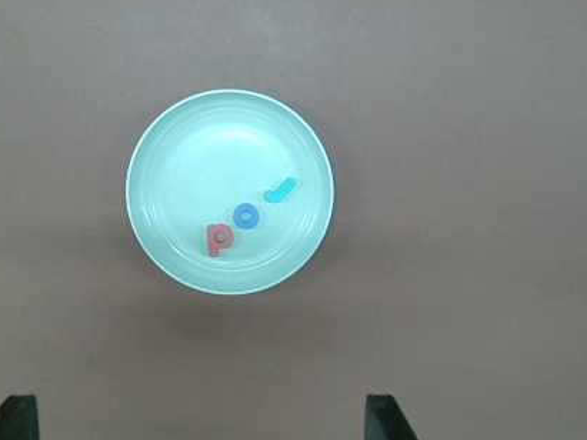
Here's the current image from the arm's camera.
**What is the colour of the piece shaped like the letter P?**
Muted red

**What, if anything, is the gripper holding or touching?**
The gripper is not holding or touching any object.

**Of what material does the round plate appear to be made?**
Smooth plastic

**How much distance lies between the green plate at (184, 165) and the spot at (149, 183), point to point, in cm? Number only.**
3.9

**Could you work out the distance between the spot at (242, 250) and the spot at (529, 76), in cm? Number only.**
32.7

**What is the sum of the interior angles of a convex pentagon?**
The interior angles of a convex pentagon sum to 540 degrees.

